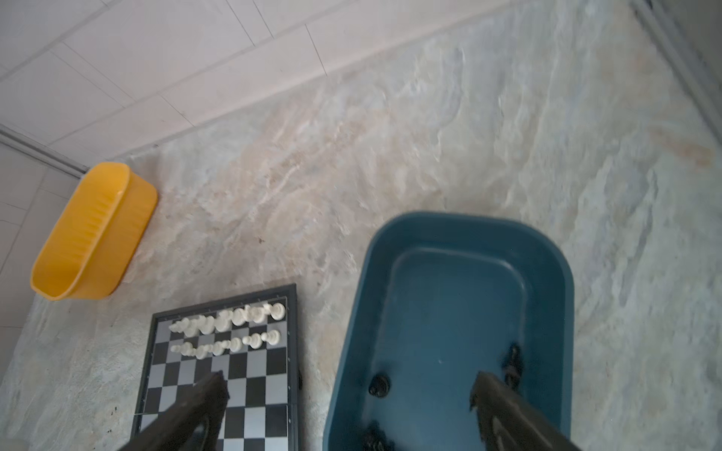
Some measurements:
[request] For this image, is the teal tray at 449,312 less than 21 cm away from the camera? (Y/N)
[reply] N.
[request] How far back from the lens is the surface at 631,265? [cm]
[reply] Maybe 23 cm.
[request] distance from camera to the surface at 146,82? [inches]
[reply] Looks like 19 in.
